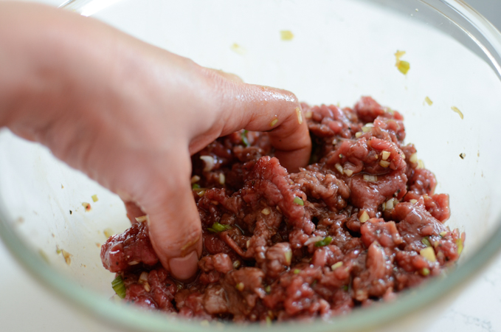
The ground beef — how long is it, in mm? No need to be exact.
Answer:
165
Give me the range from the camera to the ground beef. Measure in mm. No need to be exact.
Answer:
294
